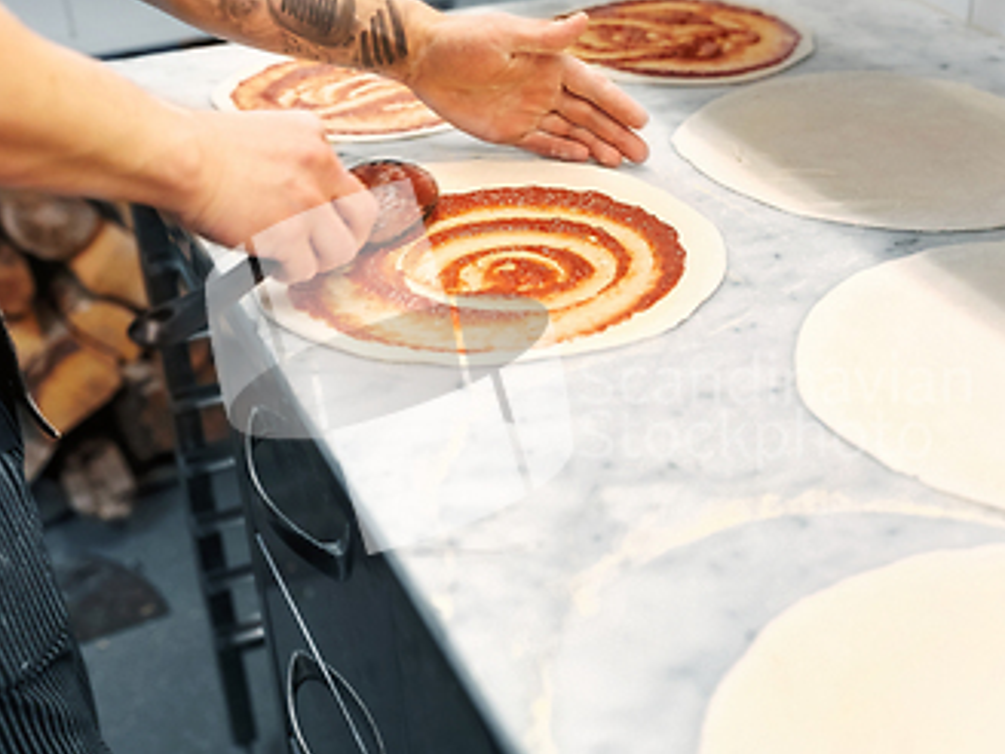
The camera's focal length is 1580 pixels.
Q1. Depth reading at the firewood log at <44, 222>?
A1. about 196cm

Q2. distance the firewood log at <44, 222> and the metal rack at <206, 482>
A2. about 50cm

